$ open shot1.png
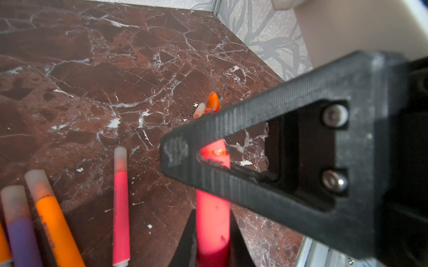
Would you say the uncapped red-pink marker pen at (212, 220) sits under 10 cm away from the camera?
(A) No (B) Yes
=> (B)
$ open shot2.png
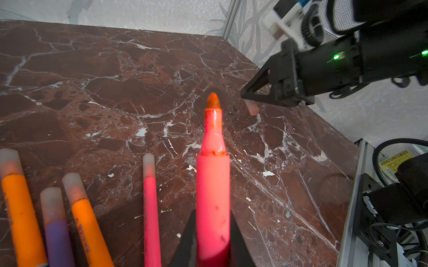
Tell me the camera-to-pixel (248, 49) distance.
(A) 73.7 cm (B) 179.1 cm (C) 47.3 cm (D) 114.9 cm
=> (A)
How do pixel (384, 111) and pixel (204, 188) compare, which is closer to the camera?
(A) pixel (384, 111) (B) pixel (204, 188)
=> (B)
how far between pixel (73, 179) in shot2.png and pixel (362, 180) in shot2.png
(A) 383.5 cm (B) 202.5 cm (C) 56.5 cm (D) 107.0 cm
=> (C)
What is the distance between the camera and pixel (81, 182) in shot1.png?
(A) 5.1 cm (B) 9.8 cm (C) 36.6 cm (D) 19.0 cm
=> (D)
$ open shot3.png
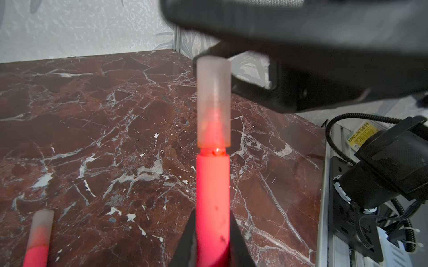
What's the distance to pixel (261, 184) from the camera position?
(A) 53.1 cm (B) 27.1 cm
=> (B)
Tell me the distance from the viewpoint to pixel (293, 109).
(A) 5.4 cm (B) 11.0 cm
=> (B)
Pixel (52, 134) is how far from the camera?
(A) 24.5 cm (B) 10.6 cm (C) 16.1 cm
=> (A)
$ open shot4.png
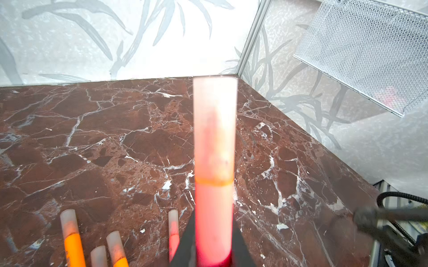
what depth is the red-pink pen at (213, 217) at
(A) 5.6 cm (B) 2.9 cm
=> (A)
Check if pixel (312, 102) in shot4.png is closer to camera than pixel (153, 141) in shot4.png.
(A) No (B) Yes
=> (A)
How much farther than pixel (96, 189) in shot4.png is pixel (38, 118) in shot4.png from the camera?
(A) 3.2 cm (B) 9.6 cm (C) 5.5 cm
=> (C)
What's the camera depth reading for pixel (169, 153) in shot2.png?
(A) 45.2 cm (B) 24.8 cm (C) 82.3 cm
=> (B)
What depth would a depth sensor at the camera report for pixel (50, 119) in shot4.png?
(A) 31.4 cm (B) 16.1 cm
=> (A)
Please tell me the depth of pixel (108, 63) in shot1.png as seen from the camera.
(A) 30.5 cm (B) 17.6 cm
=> (A)
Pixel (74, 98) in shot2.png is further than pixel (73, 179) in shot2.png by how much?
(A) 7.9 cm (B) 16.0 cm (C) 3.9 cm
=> (A)
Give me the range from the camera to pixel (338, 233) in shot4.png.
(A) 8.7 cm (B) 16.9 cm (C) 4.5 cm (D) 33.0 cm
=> (D)
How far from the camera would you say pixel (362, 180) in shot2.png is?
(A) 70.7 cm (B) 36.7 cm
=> (B)
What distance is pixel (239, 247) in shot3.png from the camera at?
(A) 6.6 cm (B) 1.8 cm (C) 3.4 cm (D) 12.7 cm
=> (A)
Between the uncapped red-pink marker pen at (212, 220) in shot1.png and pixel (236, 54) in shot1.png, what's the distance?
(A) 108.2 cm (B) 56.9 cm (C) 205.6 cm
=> (B)
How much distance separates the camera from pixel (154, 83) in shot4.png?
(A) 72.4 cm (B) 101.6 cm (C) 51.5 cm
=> (C)
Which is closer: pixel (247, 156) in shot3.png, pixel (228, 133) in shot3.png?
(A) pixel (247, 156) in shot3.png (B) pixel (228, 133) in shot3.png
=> (B)
